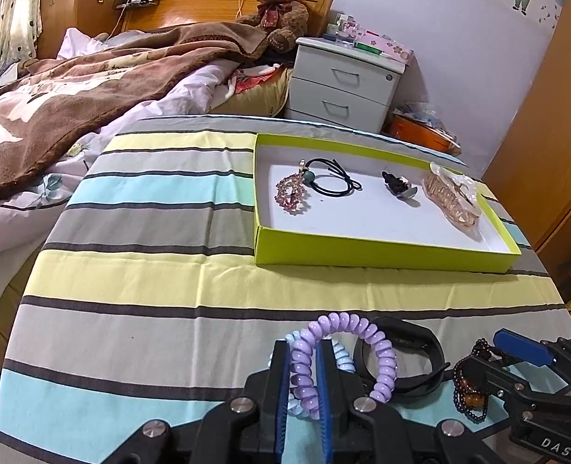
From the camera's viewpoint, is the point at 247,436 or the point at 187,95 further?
the point at 187,95

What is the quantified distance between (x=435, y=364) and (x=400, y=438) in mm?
127

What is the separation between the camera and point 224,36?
0.90 meters

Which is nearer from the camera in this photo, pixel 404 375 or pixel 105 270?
pixel 404 375

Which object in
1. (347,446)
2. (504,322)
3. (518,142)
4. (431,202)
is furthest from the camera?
(518,142)

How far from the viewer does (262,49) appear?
979 millimetres

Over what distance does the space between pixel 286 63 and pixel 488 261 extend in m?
1.09

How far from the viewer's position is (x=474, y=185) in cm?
28.5

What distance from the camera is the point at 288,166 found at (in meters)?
0.30

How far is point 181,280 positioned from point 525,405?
0.773 feet

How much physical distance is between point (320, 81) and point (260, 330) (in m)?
1.03

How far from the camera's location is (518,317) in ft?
0.68

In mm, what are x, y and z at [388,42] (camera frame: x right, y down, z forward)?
(433, -872, 1021)

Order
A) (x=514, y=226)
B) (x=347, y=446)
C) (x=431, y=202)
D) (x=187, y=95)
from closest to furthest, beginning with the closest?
1. (x=347, y=446)
2. (x=431, y=202)
3. (x=514, y=226)
4. (x=187, y=95)

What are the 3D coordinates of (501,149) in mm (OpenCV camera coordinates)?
(1070, -468, 1108)

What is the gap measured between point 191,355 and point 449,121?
5.061 ft

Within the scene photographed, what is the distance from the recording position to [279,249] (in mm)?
194

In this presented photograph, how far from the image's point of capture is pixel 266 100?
96.2 cm

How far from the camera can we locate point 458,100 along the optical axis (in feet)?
3.74

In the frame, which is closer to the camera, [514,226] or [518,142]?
[514,226]

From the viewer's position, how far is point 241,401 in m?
0.07

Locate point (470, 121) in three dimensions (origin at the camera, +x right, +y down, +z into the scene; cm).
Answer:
(92.4, -61.1, 117.1)

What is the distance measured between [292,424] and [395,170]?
299 millimetres
